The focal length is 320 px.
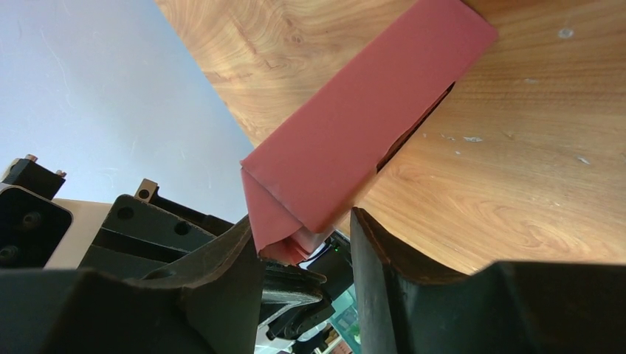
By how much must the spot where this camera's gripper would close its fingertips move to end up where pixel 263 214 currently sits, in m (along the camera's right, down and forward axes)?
(-0.007, -0.007, -0.057)

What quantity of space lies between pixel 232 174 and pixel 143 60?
10.42 inches

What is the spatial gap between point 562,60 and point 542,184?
48mm

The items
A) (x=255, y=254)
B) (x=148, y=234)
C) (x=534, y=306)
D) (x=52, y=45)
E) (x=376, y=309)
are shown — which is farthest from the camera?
(x=52, y=45)

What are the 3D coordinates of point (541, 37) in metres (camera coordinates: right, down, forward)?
(0.061, -0.037, 0.083)

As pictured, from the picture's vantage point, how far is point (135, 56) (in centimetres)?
54.1

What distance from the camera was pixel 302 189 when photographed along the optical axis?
0.09 metres

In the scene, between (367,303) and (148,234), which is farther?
(148,234)

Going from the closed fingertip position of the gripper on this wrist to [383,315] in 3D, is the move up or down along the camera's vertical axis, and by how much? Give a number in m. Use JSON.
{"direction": "down", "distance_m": 0.018}

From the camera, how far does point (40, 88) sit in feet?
1.65

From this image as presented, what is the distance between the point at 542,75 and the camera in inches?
3.50

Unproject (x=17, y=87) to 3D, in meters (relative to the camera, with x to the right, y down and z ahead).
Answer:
(-0.457, -0.137, 0.491)

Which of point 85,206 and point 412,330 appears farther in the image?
point 85,206

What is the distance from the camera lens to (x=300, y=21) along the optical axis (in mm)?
177

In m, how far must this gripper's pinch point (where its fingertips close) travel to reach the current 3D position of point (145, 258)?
0.09

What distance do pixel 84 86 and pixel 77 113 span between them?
0.05 metres

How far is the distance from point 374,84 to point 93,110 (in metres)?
0.60

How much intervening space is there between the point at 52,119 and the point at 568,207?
669mm

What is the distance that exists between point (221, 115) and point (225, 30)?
1.118ft

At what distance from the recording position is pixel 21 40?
0.48 meters

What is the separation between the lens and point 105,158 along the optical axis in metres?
0.57

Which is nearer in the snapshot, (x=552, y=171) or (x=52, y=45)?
(x=552, y=171)

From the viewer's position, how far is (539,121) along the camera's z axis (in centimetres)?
9.8

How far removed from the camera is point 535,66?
0.09 m

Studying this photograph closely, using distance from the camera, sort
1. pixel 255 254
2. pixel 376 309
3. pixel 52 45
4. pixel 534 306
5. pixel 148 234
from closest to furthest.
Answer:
pixel 534 306 → pixel 376 309 → pixel 255 254 → pixel 148 234 → pixel 52 45

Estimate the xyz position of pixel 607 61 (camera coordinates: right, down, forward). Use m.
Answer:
(0.071, -0.027, 0.075)

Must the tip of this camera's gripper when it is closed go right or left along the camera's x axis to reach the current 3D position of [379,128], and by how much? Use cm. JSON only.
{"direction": "right", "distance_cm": 2.6}
